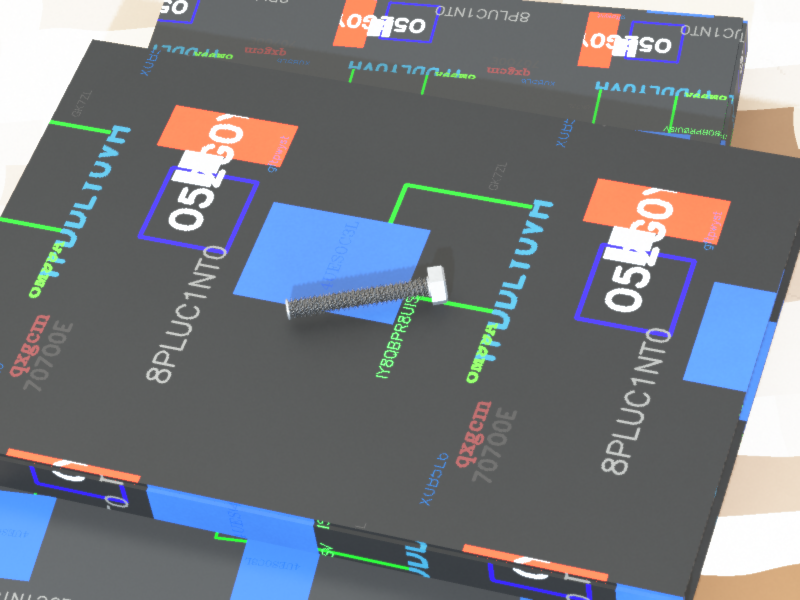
the bolt seen at (373, 295) distance from viewpoint: 66 centimetres
the point at (74, 368) distance from viewpoint: 66 centimetres
the point at (271, 258) distance from viewpoint: 68 centimetres
the point at (566, 53) distance from viewpoint: 72 centimetres
the point at (643, 487) distance from viewpoint: 63 centimetres
